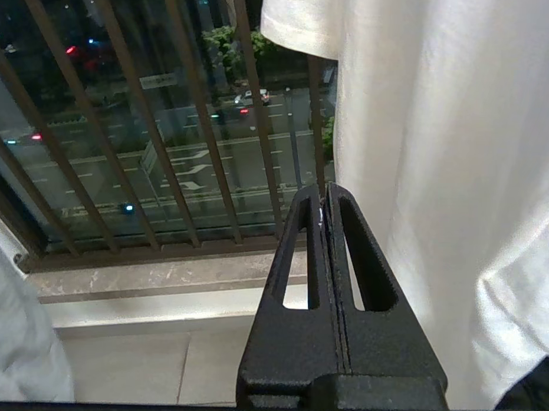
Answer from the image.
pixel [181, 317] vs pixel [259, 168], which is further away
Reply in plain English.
Probably pixel [181, 317].
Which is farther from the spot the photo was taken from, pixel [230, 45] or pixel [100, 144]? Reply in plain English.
Pixel [100, 144], I'd say.
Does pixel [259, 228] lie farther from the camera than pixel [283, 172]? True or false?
True
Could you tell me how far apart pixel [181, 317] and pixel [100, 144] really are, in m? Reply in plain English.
That's roughly 0.604 metres.
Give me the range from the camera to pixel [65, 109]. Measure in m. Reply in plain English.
Estimated at 0.939 metres.
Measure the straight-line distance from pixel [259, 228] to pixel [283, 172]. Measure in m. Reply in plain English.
0.261 metres or so.
